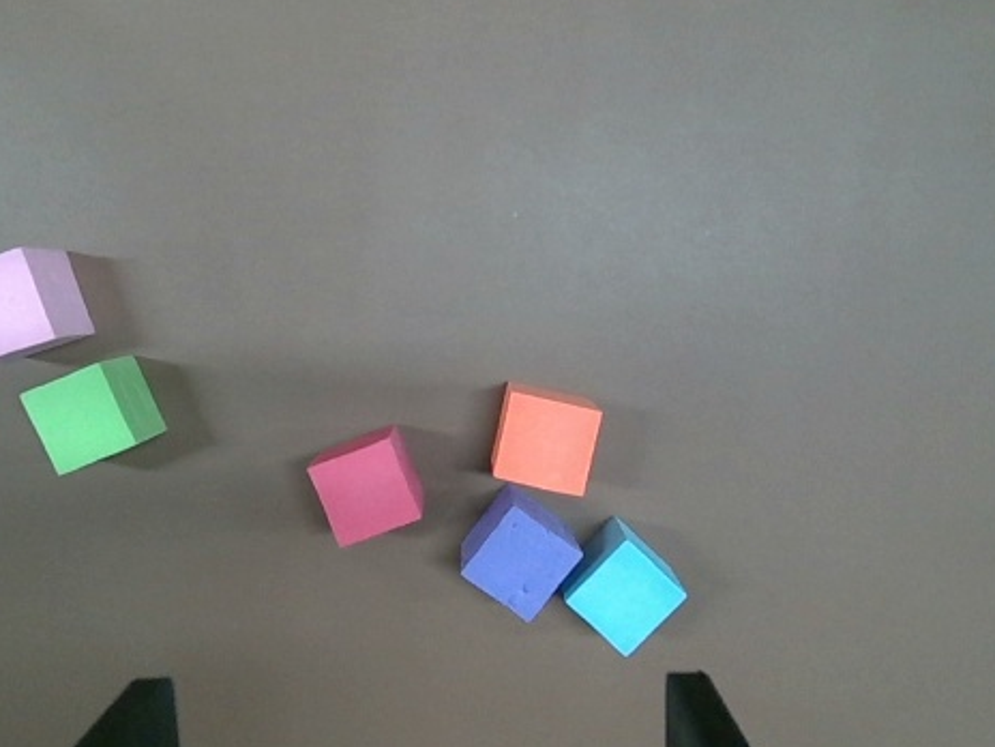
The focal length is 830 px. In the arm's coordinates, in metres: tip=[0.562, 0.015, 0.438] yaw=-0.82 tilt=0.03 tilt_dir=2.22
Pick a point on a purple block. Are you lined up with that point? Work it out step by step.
Purple block: at (520, 550)
Where the gripper would land: (477, 394)
Error right in the picture ~ 0.029 m
Error up in the picture ~ -0.097 m
Picture right, in the arm's axes = (cos(yaw), sin(yaw)) = (cos(-0.82), sin(-0.82)) = (0.682, -0.731)
Picture up, in the arm's axes = (-sin(yaw), cos(yaw)) = (0.731, 0.682)
Move = error right * picture right + error up * picture up = 0.029 * (0.682, -0.731) + (-0.097) * (0.731, 0.682) = (-0.051, -0.087) m
Target = tip + move = (0.562, 0.015) + (-0.051, -0.087) = (0.511, -0.072) m
Distance to move = sqrt((-0.051)**2 + (-0.087)**2) = 0.101 m
Lined up (within 0.02 m)? 0.101 >= 0.02, so no
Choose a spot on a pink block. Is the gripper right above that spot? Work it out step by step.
Pink block: at (367, 479)
Where the gripper would land: (477, 394)
Error right in the picture ~ -0.072 m
Error up in the picture ~ -0.048 m
Picture right, in the arm's axes = (cos(yaw), sin(yaw)) = (cos(-0.82), sin(-0.82)) = (0.682, -0.731)
Picture up, in the arm's axes = (-sin(yaw), cos(yaw)) = (0.731, 0.682)
Move = error right * picture right + error up * picture up = -0.072 * (0.682, -0.731) + (-0.048) * (0.731, 0.682) = (-0.084, 0.020) m
Target = tip + move = (0.562, 0.015) + (-0.084, 0.020) = (0.478, 0.035) m
Distance to move = sqrt((-0.084)**2 + 0.020**2) = 0.086 m
Lined up (within 0.02 m)? 0.086 >= 0.02, so no
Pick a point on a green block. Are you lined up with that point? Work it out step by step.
Green block: at (95, 411)
Where the gripper would land: (477, 394)
Error right in the picture ~ -0.248 m
Error up in the picture ~ 0.001 m
Picture right, in the arm's axes = (cos(yaw), sin(yaw)) = (cos(-0.82), sin(-0.82)) = (0.682, -0.731)
Picture up, in the arm's axes = (-sin(yaw), cos(yaw)) = (0.731, 0.682)
Move = error right * picture right + error up * picture up = -0.248 * (0.682, -0.731) + 0.001 * (0.731, 0.682) = (-0.168, 0.182) m
Target = tip + move = (0.562, 0.015) + (-0.168, 0.182) = (0.394, 0.197) m
Distance to move = sqrt((-0.168)**2 + 0.182**2) = 0.248 m
Lined up (within 0.02 m)? 0.248 >= 0.02, so no
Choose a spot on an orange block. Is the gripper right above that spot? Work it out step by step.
Orange block: at (547, 430)
Where the gripper would land: (477, 394)
Error right in the picture ~ 0.048 m
Error up in the picture ~ -0.016 m
Picture right, in the arm's axes = (cos(yaw), sin(yaw)) = (cos(-0.82), sin(-0.82)) = (0.682, -0.731)
Picture up, in the arm's axes = (-sin(yaw), cos(yaw)) = (0.731, 0.682)
Move = error right * picture right + error up * picture up = 0.048 * (0.682, -0.731) + (-0.016) * (0.731, 0.682) = (0.021, -0.046) m
Target = tip + move = (0.562, 0.015) + (0.021, -0.046) = (0.583, -0.031) m
Distance to move = sqrt(0.021**2 + (-0.046)**2) = 0.051 m
Lined up (within 0.02 m)? 0.051 >= 0.02, so no
